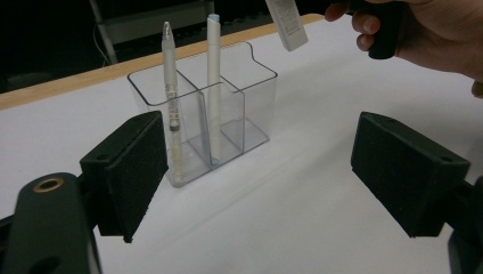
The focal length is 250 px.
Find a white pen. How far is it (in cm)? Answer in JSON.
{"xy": [168, 47], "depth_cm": 21.9}
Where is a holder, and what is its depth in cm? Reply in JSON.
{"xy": [245, 105], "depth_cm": 23.5}
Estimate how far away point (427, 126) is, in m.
0.316
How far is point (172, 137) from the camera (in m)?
0.207
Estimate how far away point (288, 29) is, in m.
0.215
